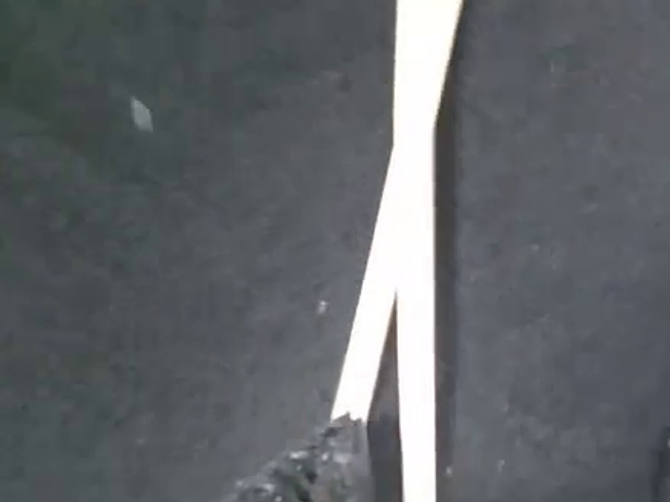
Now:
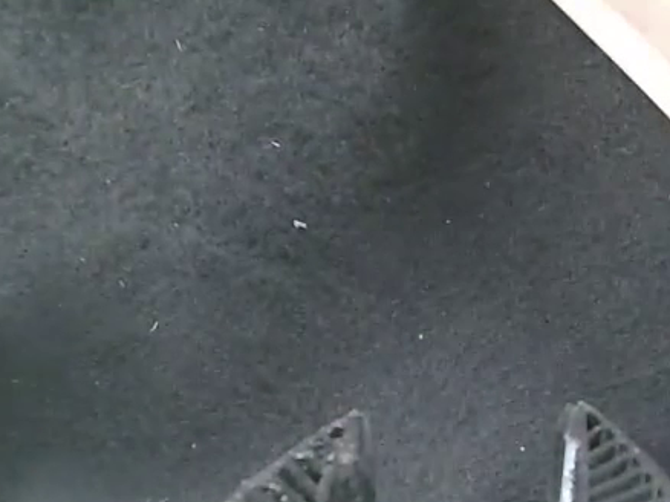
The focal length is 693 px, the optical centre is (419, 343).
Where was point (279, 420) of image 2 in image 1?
[106, 400]
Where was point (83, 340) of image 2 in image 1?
out of view
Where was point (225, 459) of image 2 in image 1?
[28, 446]
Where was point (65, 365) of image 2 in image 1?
out of view
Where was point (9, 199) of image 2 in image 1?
out of view
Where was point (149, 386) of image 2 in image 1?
out of view
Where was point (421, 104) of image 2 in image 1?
out of view
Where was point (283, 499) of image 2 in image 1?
on the gripper
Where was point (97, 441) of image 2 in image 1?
out of view
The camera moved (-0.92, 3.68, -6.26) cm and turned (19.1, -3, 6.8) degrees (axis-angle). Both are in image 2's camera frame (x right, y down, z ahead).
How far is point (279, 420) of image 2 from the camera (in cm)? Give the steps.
In image 1: (106, 400)
Lens distortion: small
Without the rotation = (106, 400) rotated by (-19.1, 3, -6.8) degrees = (145, 683)
Disparity in y = 683 − 420 = 263 px
Pixels from centre = 683 − 343 = 340 px
Depth = (focal length × move down − pixels from centre × move ahead) ÷ disparity = (693 × 3.68 − 340 × (-6.26)) ÷ 263 = (2550.24 − (-2128.4)) ÷ 263 = 4678.64 ÷ 263 = 17.8 cm
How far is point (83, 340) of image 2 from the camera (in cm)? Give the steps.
In image 1: out of view, so can't triangulate
Estimated depth ≈ 18.1 cm
